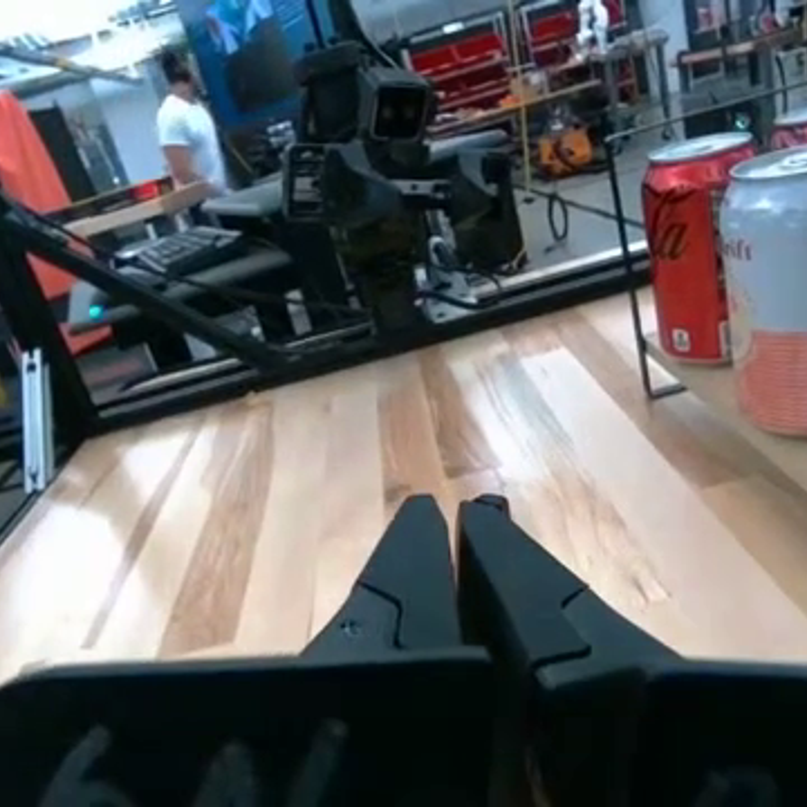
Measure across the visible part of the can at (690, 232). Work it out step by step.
Actual span ≈ 12.3 cm
Edges: (675, 358), (702, 137)
Span in the image = √((702 − 675)² + (358 − 137)²) = 223 px
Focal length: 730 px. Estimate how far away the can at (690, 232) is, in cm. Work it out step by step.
Depth = focal length × actual span / span in the image = 730 × 12.3 / 223 = 40.3 cm
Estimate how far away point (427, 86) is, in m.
0.58
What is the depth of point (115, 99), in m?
3.56
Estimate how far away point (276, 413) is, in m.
0.64
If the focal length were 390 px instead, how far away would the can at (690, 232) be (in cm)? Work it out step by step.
Depth = focal length × actual span / span in the image = 390 × 12.3 / 223 = 21.5 cm
